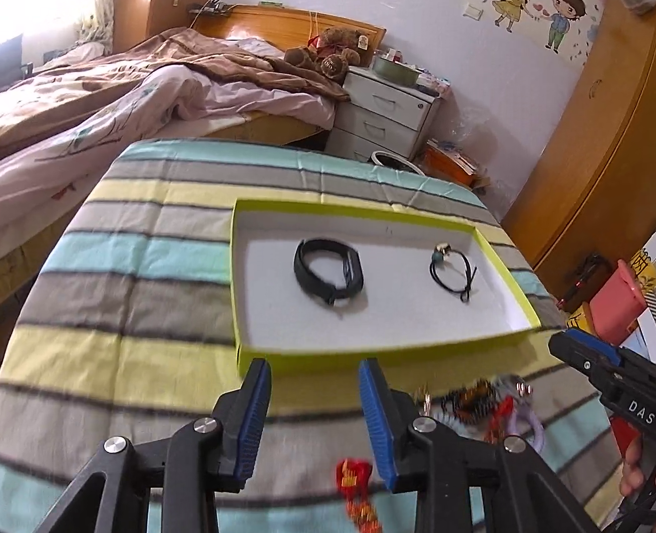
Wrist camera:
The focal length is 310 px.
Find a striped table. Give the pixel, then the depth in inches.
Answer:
(120, 316), 7 inches
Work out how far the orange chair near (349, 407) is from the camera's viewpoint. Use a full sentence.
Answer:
I don't see any orange chair in this image.
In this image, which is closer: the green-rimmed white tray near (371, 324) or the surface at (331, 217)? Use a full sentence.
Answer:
From the camera's viewpoint, the closer of the green-rimmed white tray near (371, 324) and the surface at (331, 217) is the green-rimmed white tray near (371, 324).
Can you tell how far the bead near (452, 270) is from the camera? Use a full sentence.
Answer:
The camera sees the bead near (452, 270) at a depth of 13 inches.
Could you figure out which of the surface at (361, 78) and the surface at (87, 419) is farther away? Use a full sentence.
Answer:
Of the surface at (361, 78) and the surface at (87, 419), the more remote from the camera is the surface at (361, 78).
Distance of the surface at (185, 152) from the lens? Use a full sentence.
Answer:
The depth of the surface at (185, 152) is 14 inches.
